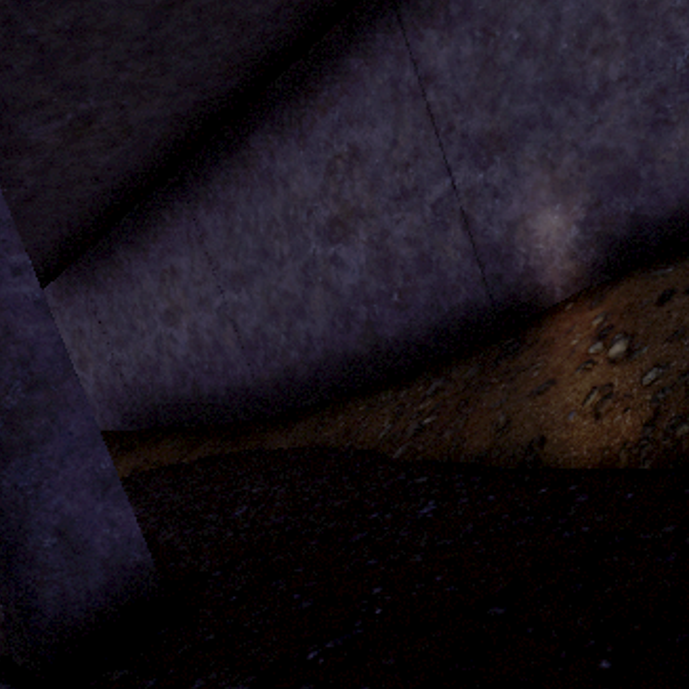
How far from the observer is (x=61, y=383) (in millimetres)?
3177

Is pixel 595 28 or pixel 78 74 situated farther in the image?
pixel 78 74

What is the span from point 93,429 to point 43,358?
392 millimetres

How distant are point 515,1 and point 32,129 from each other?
4.18 meters

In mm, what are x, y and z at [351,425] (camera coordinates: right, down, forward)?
(88, 771, 6259)

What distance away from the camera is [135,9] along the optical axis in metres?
4.89

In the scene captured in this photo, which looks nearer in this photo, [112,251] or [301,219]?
[301,219]

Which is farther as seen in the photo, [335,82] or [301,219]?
[301,219]

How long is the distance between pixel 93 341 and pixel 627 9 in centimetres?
1031

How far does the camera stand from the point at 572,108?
479cm

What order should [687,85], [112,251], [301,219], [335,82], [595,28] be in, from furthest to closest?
1. [112,251]
2. [301,219]
3. [335,82]
4. [595,28]
5. [687,85]

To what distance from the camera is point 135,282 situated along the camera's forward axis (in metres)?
10.4

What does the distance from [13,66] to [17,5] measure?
0.76 meters

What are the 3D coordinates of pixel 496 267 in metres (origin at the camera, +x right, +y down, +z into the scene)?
(1.29, -0.63, 5.61)

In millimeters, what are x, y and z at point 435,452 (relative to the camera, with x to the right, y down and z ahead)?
(610, 716, 4330)

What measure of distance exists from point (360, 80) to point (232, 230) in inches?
107

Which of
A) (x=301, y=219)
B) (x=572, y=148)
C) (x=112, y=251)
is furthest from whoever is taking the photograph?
(x=112, y=251)

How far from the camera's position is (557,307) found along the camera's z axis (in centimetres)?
513

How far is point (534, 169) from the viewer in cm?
512

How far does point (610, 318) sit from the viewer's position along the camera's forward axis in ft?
13.2

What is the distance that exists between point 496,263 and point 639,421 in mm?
2756

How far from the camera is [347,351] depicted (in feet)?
24.0

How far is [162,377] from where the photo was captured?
1073cm
